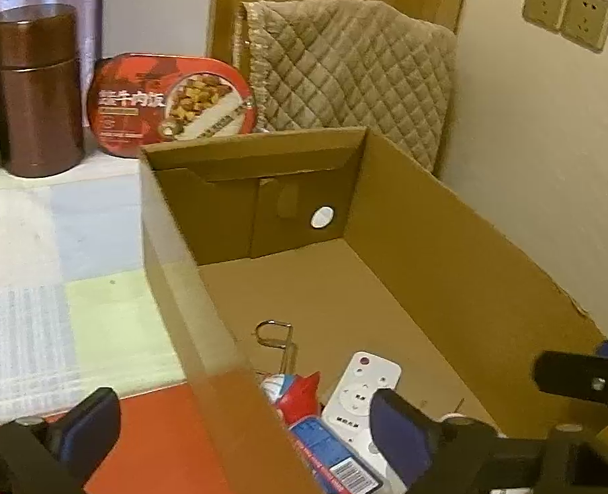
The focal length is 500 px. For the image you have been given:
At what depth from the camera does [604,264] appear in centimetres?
73.2

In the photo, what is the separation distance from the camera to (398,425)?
0.120 meters

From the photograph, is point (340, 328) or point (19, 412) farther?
point (340, 328)

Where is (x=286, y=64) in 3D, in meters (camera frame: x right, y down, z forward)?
(-0.021, -0.259, 0.683)

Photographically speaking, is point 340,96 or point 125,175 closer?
point 125,175

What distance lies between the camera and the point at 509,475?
0.085 metres

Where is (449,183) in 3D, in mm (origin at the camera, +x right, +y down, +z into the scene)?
(301, -132, 1008)

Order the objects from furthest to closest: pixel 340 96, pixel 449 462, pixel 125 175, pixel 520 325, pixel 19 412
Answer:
pixel 340 96, pixel 125 175, pixel 520 325, pixel 19 412, pixel 449 462

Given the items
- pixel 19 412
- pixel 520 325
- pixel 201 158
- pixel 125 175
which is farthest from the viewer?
pixel 125 175

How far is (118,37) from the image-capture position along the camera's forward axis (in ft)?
3.636

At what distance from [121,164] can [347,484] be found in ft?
1.562

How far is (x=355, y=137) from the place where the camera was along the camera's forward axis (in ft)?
1.462

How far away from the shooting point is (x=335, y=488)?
0.756ft

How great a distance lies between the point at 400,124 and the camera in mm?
844

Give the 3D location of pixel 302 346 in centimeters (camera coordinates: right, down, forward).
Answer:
(-0.1, 7.9, 39.9)

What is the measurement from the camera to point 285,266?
1.553 feet

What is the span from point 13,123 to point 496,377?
0.550 m

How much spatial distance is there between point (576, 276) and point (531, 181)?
186 millimetres

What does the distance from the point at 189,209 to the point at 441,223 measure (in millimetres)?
205

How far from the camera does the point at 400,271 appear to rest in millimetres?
451

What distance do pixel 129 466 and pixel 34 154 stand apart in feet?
1.290

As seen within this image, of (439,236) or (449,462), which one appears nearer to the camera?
(449,462)

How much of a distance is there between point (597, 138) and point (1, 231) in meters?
0.840
